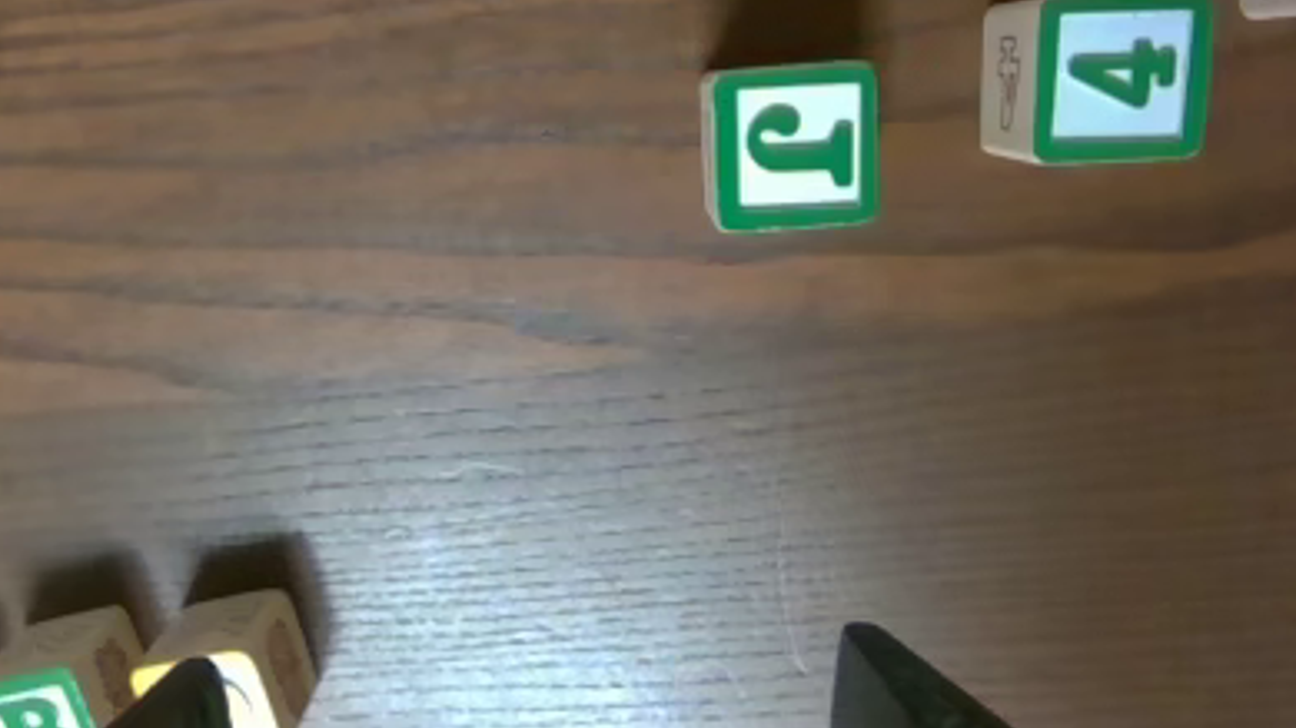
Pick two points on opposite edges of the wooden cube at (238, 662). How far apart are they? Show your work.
Actual span ~ 3.7 cm
Edge pixels: (179, 620), (303, 709)
Span in pixels = sqrt((303 - 179)**2 + (709 - 620)**2) = 153 px
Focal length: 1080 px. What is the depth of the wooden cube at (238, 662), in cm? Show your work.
Depth = focal length * actual span / span in pixels = 1080 * 3.7 / 153 = 26.1 cm
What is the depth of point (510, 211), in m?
0.241
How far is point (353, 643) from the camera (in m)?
0.271
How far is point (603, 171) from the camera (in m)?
0.237
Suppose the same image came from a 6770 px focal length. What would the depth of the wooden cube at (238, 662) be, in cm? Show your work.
Depth = focal length * actual span / span in pixels = 6770 * 3.7 / 153 = 163.7 cm
